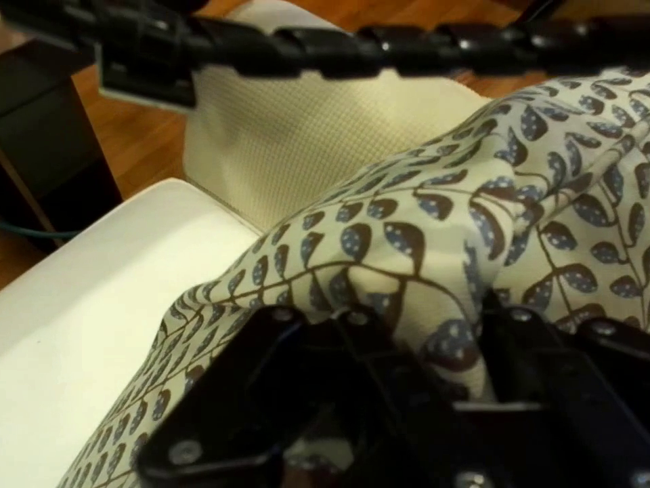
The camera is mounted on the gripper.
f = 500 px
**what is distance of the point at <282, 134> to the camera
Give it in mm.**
The depth is 572 millimeters.

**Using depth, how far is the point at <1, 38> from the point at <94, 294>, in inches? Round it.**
They're about 11 inches apart.

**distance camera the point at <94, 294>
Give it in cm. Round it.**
Depth: 57 centimeters.

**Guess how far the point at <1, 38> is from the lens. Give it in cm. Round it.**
Its depth is about 45 centimeters.

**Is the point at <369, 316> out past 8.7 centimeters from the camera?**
Yes

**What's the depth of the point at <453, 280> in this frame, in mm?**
Roughly 124 millimeters from the viewpoint.

